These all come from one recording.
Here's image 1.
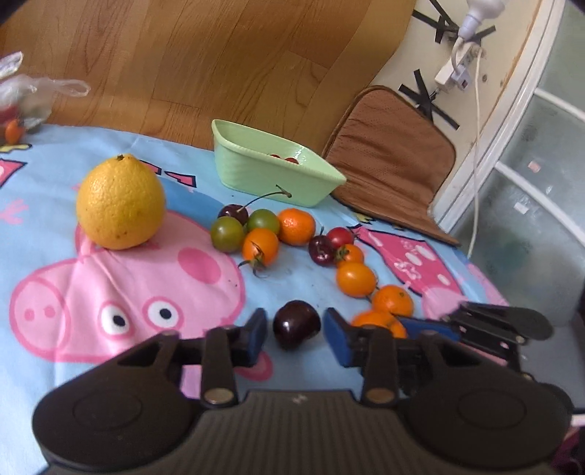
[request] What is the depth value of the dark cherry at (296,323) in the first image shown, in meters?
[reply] approx. 0.145m
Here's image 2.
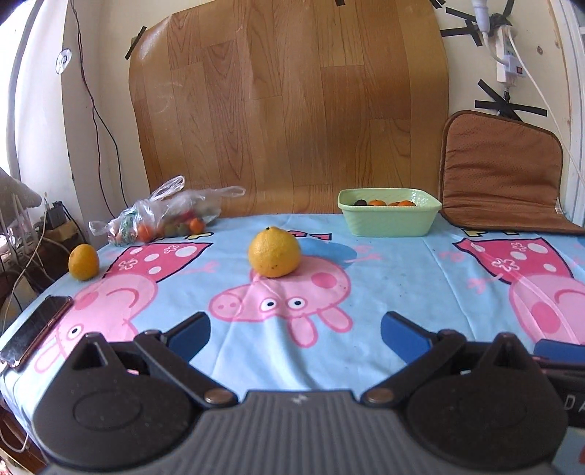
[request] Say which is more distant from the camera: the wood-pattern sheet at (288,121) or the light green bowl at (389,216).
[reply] the wood-pattern sheet
